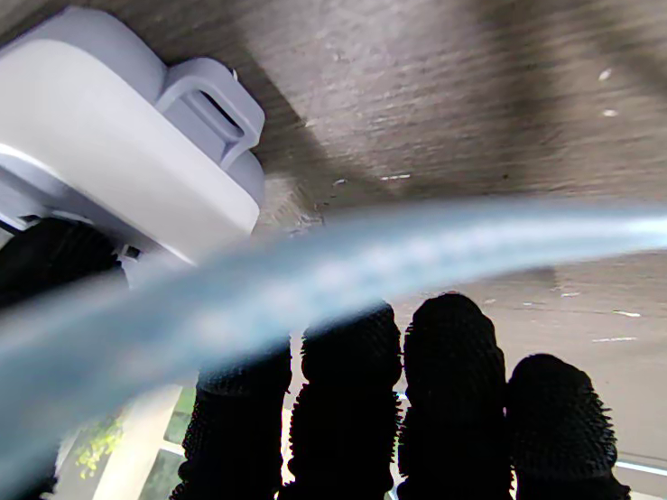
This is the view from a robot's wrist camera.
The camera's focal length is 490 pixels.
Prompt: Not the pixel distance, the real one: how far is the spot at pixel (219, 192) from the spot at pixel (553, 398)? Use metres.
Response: 0.079

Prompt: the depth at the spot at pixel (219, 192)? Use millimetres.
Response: 86

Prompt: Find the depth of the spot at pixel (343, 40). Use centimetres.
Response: 6.7

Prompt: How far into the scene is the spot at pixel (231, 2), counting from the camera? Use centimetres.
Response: 6.7

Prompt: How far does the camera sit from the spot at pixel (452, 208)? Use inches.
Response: 3.8

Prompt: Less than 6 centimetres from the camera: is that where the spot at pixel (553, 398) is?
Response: no

